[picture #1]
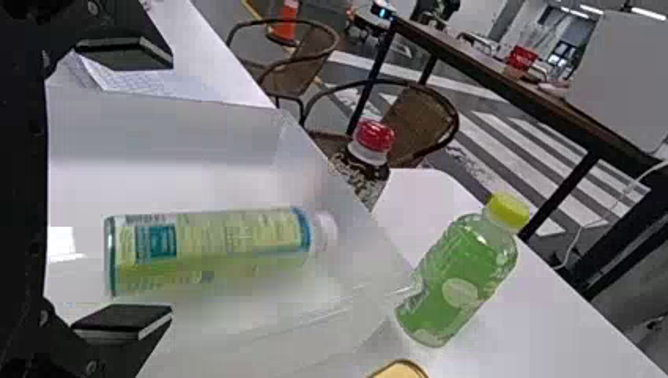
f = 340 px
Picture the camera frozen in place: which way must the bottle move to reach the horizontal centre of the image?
Left.
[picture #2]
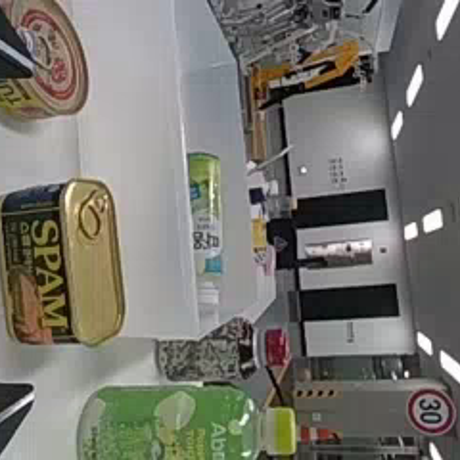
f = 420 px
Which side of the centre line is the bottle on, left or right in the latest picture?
Left.
